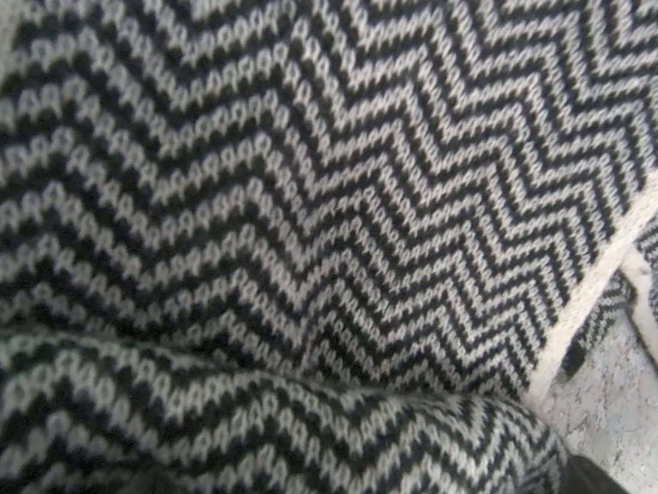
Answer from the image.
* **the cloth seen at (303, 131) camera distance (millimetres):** 112
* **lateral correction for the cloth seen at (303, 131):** left
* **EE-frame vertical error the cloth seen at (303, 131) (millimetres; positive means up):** 63
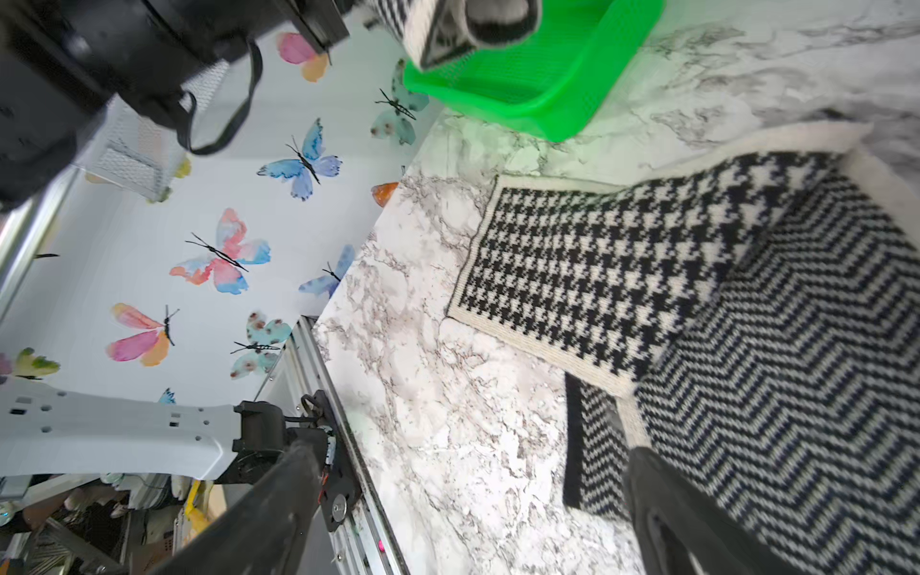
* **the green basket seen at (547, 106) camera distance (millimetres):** 329
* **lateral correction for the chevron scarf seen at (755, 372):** right
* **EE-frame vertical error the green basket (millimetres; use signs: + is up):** 94
